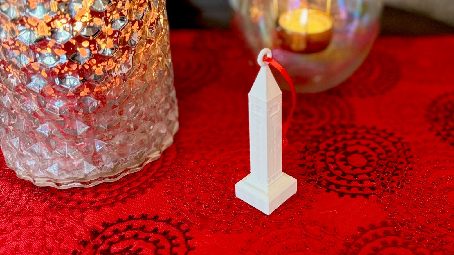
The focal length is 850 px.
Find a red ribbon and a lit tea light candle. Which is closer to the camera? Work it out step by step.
Red ribbon: pixel (292, 91), depth ≈ 50.2 cm
Lit tea light candle: pixel (304, 30), depth ≈ 59.2 cm
Comparison: 50.2 < 59.2
Closer: red ribbon
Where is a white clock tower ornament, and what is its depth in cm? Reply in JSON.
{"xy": [266, 145], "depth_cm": 48.1}
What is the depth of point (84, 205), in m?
0.496
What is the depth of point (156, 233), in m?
0.479
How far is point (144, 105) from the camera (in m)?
0.512
